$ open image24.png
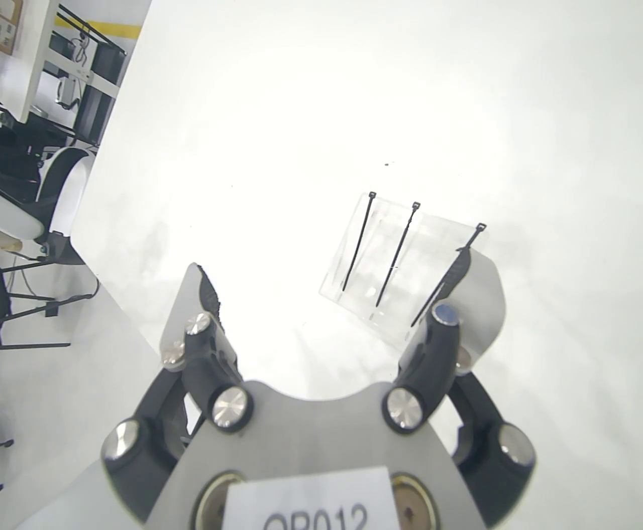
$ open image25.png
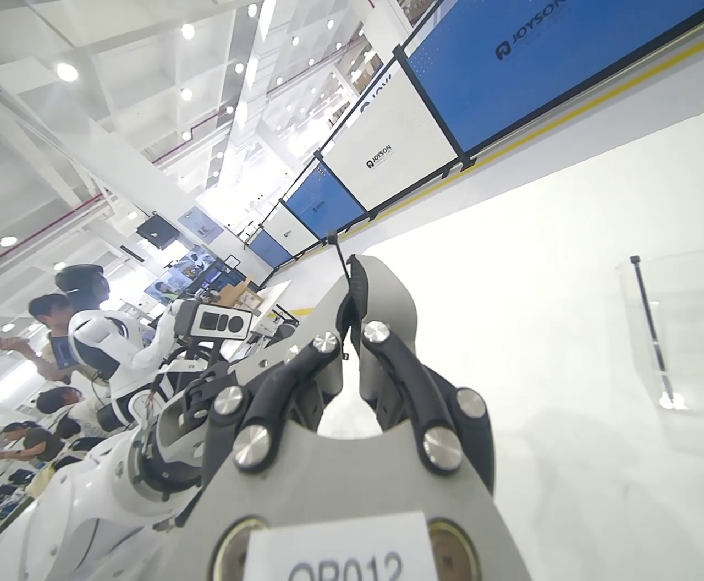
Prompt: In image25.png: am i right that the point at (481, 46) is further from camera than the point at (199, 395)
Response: yes

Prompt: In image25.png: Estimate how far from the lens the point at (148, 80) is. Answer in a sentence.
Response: The camera is 315.9cm from the point at (148, 80).

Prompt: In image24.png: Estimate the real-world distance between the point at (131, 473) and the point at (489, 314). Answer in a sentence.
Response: It's about 11.8cm.

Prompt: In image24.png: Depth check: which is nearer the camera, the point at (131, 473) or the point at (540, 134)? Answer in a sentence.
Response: The point at (131, 473) is nearer the lens.

